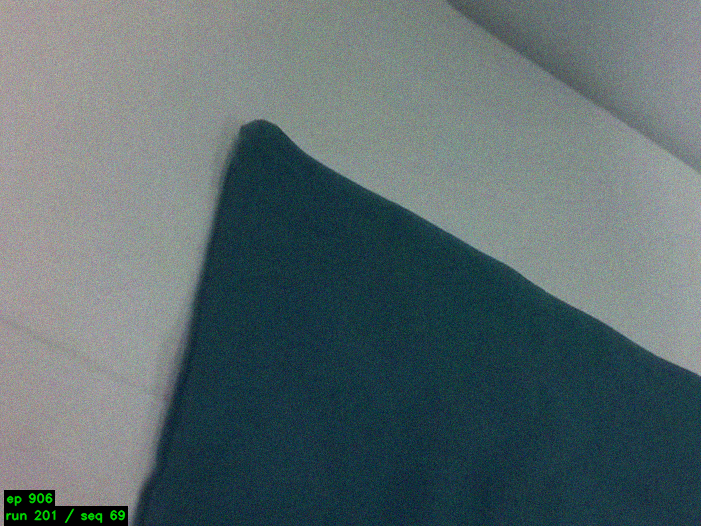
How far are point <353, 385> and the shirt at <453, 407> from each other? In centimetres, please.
5.5 centimetres
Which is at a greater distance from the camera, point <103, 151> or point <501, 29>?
Point <501, 29> is more distant.
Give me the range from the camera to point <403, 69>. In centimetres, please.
It's about 61.1 centimetres away.
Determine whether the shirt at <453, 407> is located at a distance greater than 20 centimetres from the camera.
Yep.
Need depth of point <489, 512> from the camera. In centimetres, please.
Around 34.8 centimetres.
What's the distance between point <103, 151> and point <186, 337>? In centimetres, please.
10.2 centimetres
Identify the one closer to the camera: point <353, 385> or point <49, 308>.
Point <49, 308> is nearer the lens.
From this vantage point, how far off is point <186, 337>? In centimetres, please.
I'd estimate 32.1 centimetres.
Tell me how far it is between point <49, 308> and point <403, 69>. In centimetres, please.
Straight line: 38.2 centimetres.
